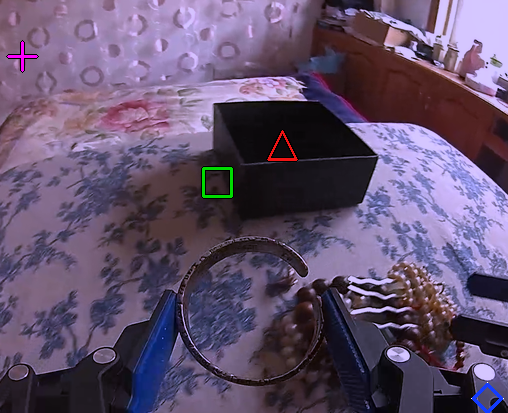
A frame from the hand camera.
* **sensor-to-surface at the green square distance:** 305 millimetres
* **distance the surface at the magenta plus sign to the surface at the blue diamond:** 2287 millimetres
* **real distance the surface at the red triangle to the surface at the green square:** 103 millimetres
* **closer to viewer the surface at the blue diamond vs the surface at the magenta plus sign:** the surface at the blue diamond
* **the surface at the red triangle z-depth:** 362 millimetres
